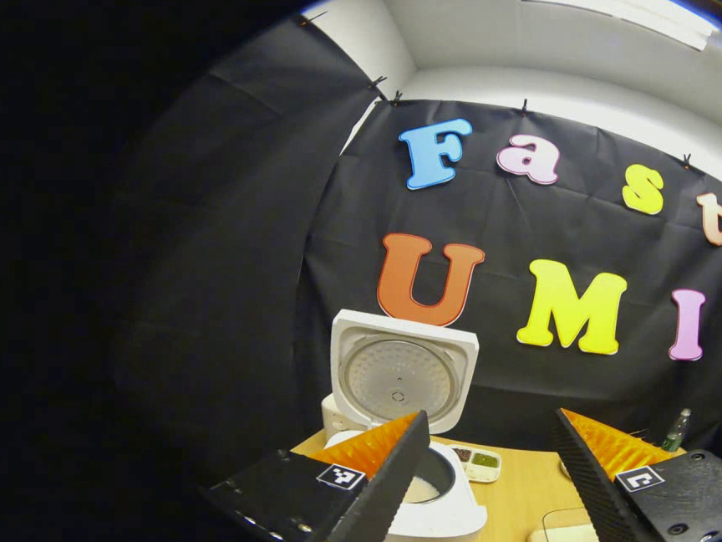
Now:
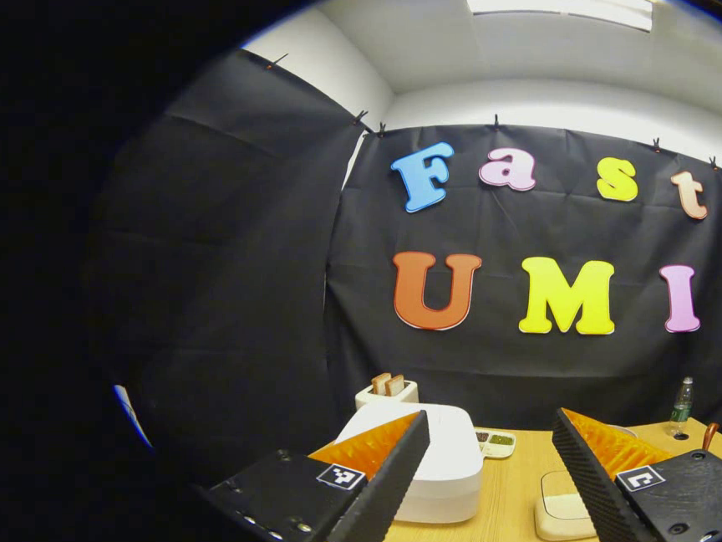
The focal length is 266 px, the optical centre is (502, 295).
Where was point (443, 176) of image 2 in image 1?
[455, 155]
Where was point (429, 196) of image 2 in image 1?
[436, 175]
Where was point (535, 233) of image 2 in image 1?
[548, 233]
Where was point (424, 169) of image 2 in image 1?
[436, 144]
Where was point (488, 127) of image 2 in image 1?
[514, 111]
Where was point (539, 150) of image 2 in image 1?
[566, 144]
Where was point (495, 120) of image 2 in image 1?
[523, 104]
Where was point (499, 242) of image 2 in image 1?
[507, 237]
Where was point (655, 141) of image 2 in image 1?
[686, 157]
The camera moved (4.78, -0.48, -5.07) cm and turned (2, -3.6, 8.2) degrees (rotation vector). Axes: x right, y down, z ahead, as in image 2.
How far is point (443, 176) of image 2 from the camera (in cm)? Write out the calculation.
In image 1: (455, 155)
Lens distortion: too large to triangulate
Estimated depth: about 93.1 cm
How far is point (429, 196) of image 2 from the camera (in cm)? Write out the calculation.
In image 1: (436, 175)
Lens distortion: too large to triangulate
Estimated depth: about 92.3 cm
